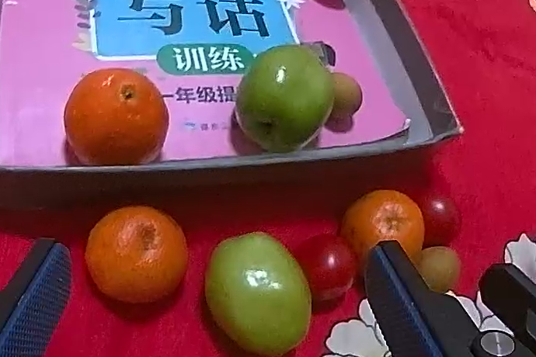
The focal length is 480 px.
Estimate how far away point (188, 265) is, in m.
0.192
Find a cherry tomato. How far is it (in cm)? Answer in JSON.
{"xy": [329, 262], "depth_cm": 19.4}
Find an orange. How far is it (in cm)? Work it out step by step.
Position in the image: (135, 248)
Opposite edges: (85, 254), (187, 254)
Size in pixels = 187 - 85 = 102 px
Real size: about 3.8 cm
Distance from the camera = focal length * real size / size in pixels = 480 * 3.8 / 102 = 17.9 cm
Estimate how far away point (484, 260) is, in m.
0.228
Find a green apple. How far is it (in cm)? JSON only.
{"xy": [255, 284], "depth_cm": 17.2}
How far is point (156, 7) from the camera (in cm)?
25.4
